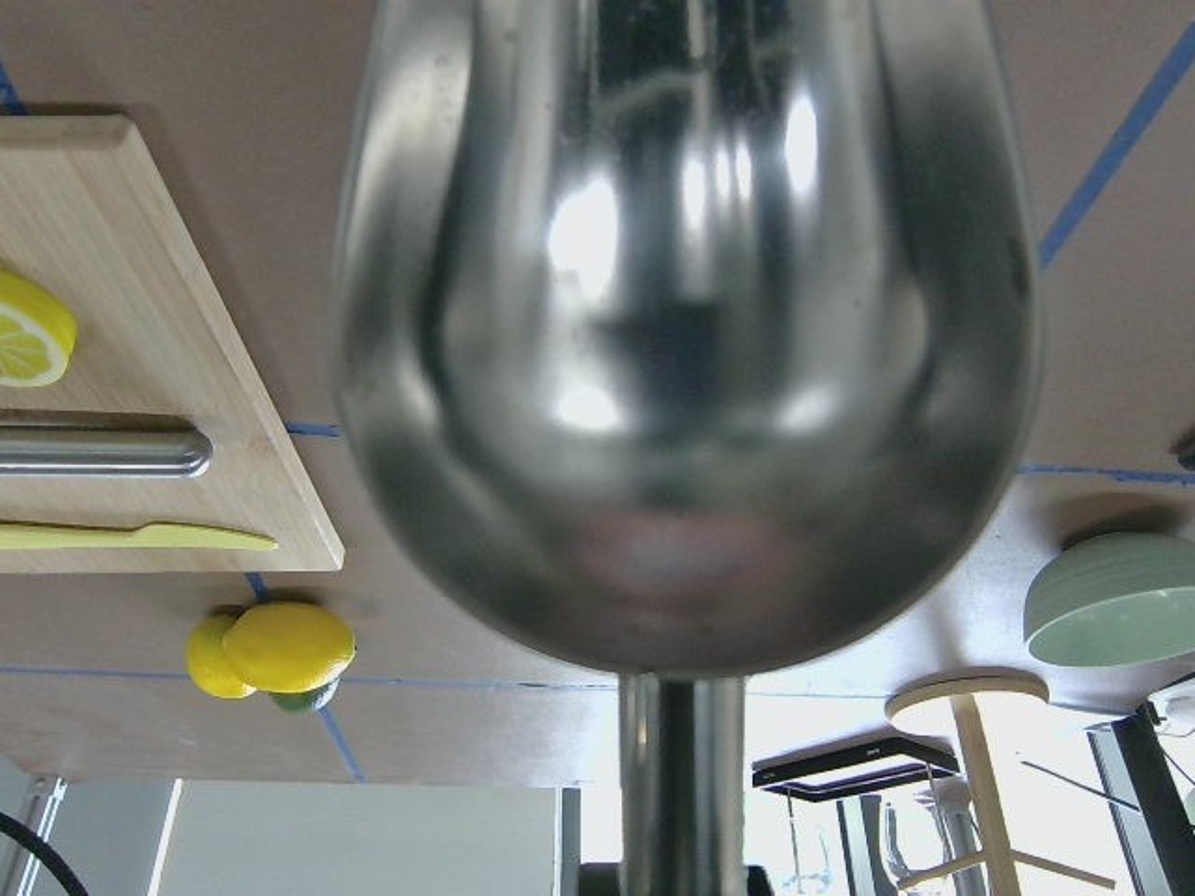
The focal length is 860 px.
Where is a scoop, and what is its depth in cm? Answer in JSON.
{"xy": [686, 316], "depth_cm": 8.7}
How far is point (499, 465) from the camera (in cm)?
9.2
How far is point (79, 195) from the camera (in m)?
0.308
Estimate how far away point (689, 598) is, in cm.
9.3
